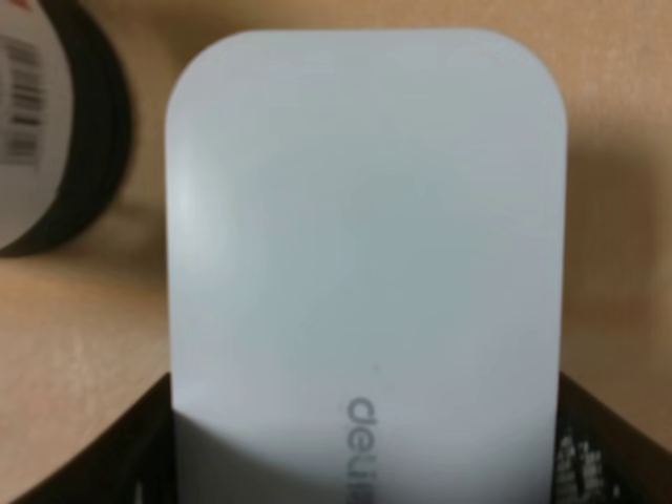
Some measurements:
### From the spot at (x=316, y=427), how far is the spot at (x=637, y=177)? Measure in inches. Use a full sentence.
The 3D distance between the spot at (x=316, y=427) and the spot at (x=637, y=177) comes to 4.6 in.

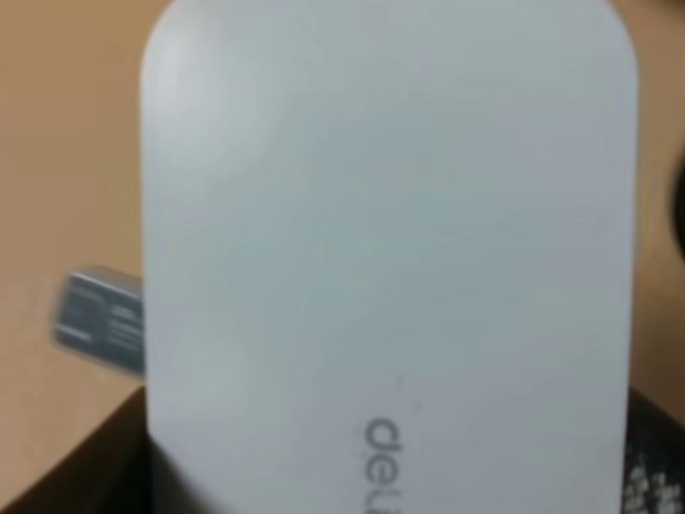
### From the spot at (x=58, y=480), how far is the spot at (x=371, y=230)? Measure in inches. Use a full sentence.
The 3D distance between the spot at (x=58, y=480) and the spot at (x=371, y=230) comes to 2.1 in.

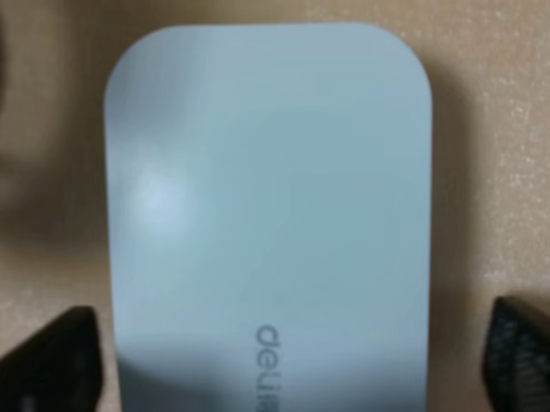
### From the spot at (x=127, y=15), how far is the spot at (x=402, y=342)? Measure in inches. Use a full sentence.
The 3D distance between the spot at (x=127, y=15) and the spot at (x=402, y=342) comes to 3.6 in.

